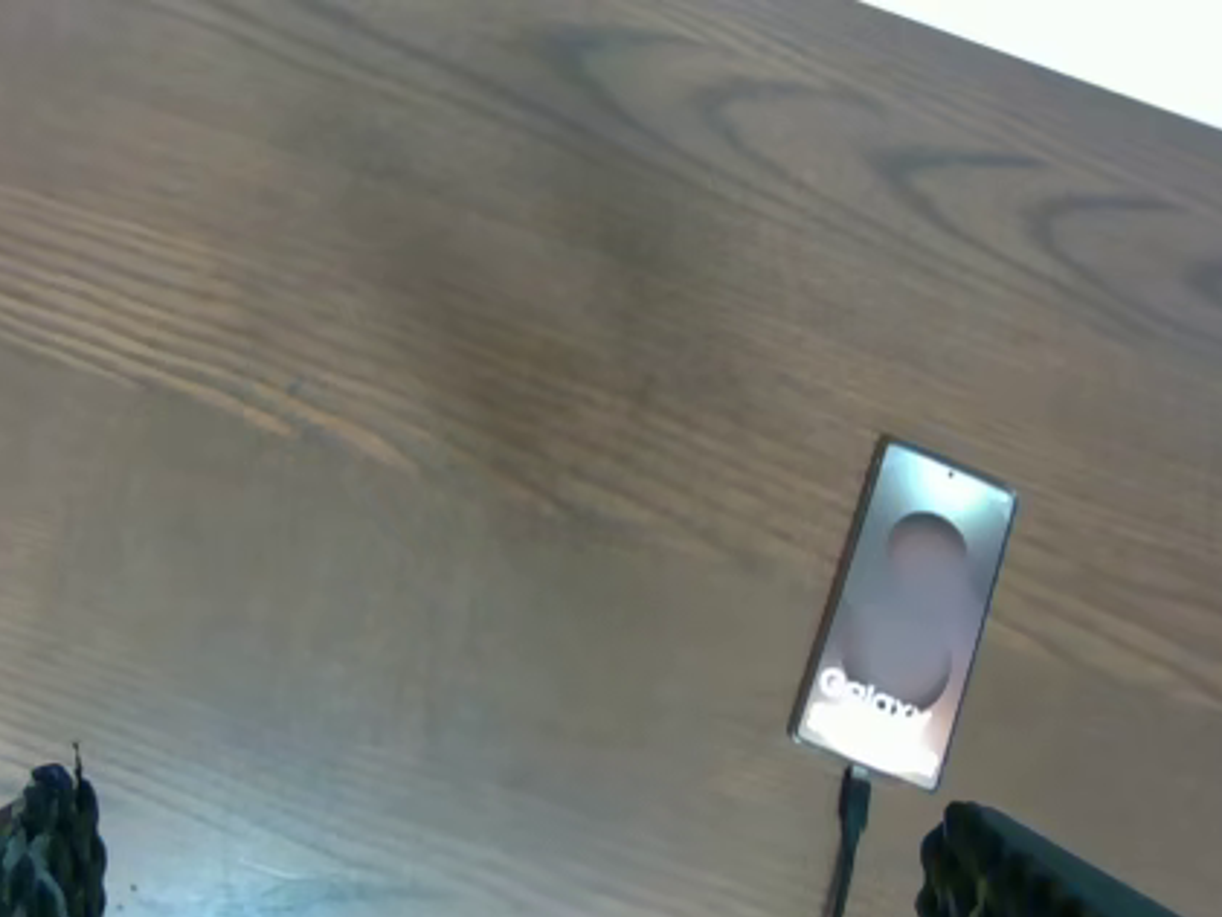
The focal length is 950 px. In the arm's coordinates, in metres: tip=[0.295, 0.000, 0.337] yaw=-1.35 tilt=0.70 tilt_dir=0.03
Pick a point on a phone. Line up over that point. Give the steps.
Phone: at (924, 547)
Where the gripper would land: (404, 767)
Gap right in the image ≈ 0.256 m
Gap up in the image ≈ 0.109 m
Image right, in the arm's axes = (cos(yaw), sin(yaw)) = (cos(-1.35), sin(-1.35)) = (0.219, -0.976)
Image up, in the arm's axes = (-sin(yaw), cos(yaw)) = (0.976, 0.219)
Move = gap right × image right + gap up × image up = 0.256 × (0.219, -0.976) + 0.109 × (0.976, 0.219) = (0.162, -0.226) m
Goal = tip + move = (0.295, 0.000) + (0.162, -0.226) = (0.457, -0.226) m
Distance to move = √(0.162² + (-0.226)²) = 0.278 m
Lined up already (within 0.02 m)? 0.278 ≥ 0.02, so no
